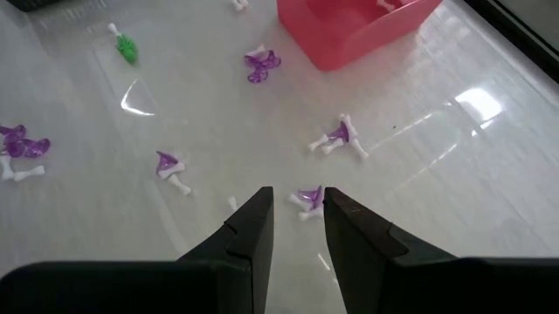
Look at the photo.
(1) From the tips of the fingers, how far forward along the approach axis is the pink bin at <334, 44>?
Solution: 0.21 meters in the pointing direction.
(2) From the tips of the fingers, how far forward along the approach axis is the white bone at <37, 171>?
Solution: 0.15 meters in the pointing direction.
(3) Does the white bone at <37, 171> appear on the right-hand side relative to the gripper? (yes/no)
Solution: no
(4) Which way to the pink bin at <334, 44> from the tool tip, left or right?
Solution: Looks like right.
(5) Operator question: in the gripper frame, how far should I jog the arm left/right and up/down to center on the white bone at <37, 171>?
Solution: Move the gripper 0.24 meters to the left and 0.05 meters down.
